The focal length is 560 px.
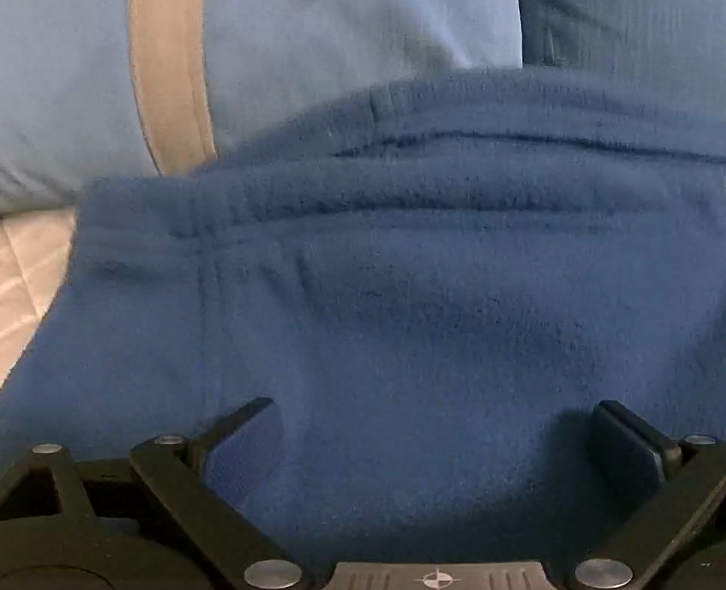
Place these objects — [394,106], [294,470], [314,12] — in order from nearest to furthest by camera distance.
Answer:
[294,470]
[394,106]
[314,12]

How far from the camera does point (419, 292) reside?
0.15 meters

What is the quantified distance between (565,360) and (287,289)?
0.264ft

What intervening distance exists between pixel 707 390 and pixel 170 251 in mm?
167

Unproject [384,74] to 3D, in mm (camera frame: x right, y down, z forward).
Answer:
(8, -107, 256)

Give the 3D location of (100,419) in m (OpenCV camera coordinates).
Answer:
(-0.070, 0.032, 0.133)

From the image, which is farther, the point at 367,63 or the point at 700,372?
the point at 367,63

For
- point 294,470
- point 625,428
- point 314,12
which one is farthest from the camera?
point 314,12

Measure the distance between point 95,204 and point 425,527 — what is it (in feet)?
0.53

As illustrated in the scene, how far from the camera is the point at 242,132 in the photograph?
0.913 feet

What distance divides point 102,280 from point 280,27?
151mm

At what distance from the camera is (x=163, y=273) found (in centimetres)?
17.3

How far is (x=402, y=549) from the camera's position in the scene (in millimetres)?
113

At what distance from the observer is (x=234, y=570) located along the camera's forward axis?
6.4 cm

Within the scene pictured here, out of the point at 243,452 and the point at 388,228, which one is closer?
the point at 243,452

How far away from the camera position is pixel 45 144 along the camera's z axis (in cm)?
27.4

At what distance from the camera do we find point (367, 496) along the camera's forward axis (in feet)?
0.40

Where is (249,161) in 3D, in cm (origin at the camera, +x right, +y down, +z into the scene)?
(-4.3, -4.9, 20.0)

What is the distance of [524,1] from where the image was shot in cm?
26.0

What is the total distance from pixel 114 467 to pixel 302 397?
0.06 metres

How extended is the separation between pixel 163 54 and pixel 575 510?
267mm

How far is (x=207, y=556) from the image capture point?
67mm

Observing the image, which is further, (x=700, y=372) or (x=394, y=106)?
(x=394, y=106)
